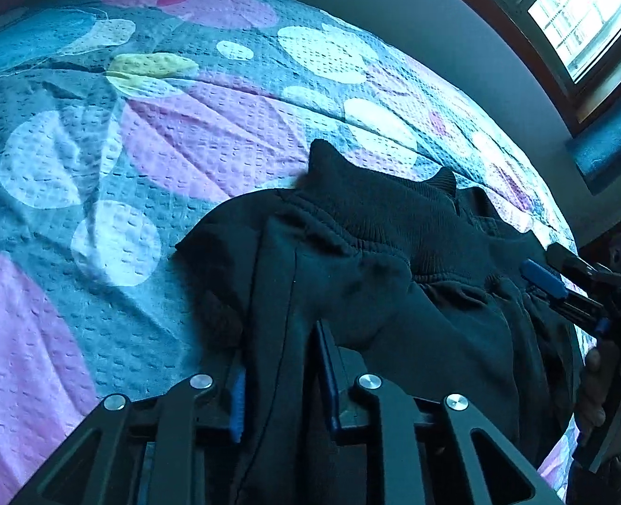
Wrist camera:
ok so the spot at pixel [275, 407] and the spot at pixel [487, 193], which one is further away from the camera in this shot
Answer in a sentence.
Answer: The spot at pixel [487, 193], it's more distant.
For this image, determine the depth of the spot at pixel [415, 157]. Tell me briefly.
Answer: Looks like 277 mm.
Could you figure out which of the spot at pixel [405, 219] and the spot at pixel [407, 115] is farther away? Tell me briefly.
Answer: The spot at pixel [407, 115], I'd say.
Say the depth of the spot at pixel [266, 394]. Answer in a sentence.
Answer: I'd say 93 mm.
What distance separates the spot at pixel [224, 264] from the camera? Answer in a sentence.
Answer: I'd estimate 125 mm.
